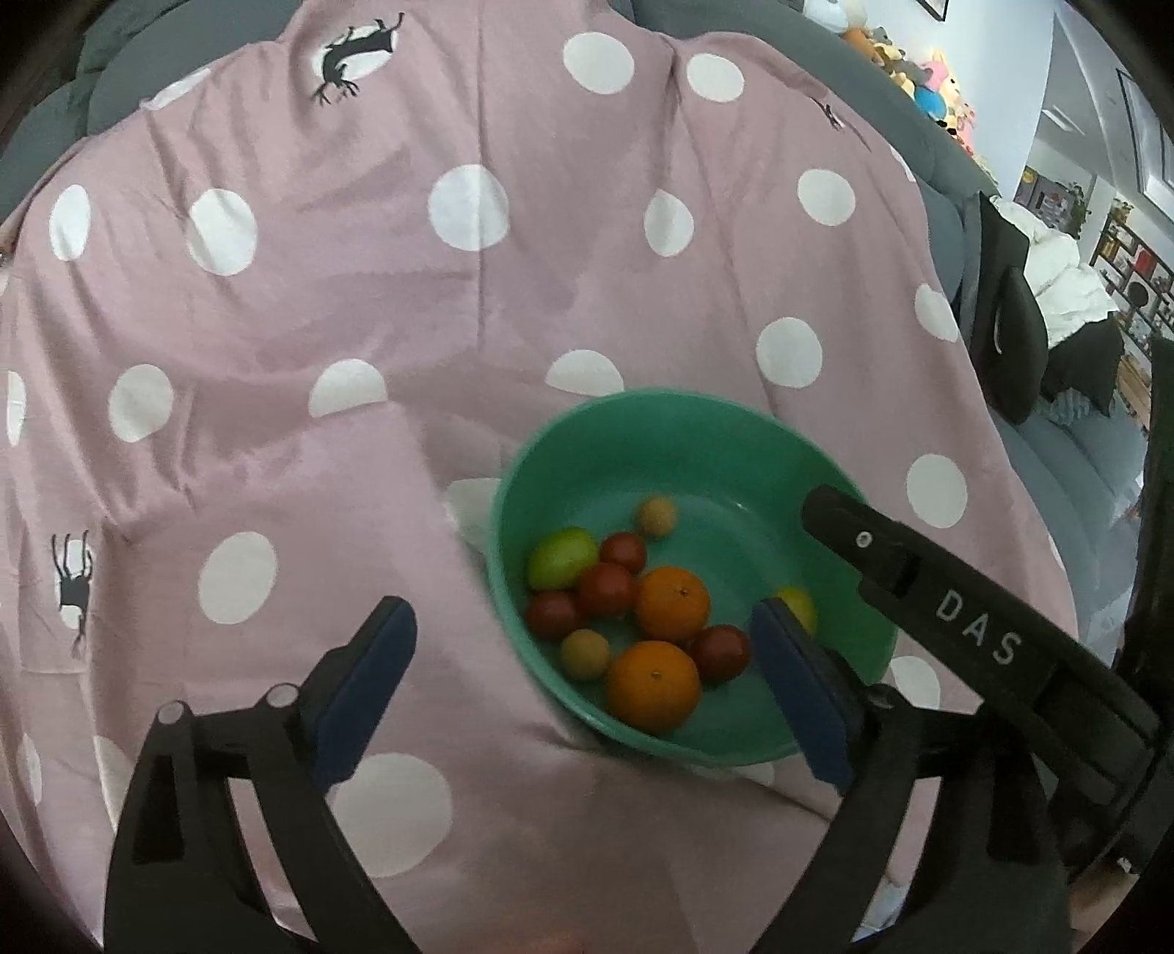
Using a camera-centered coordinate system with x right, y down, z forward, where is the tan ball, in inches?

(0.0, 3.3, 8.1)

